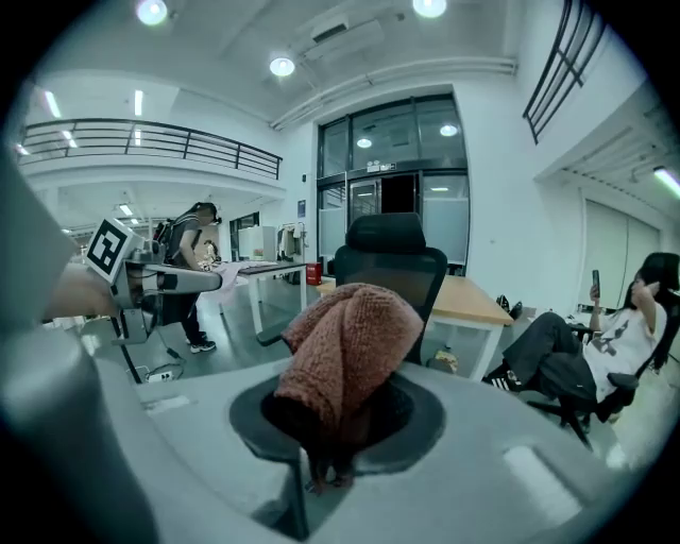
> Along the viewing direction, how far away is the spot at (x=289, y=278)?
3.68 meters
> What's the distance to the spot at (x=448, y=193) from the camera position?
2.41 meters
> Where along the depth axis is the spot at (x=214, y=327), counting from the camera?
1.64 meters
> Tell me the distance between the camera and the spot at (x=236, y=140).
2.64 meters
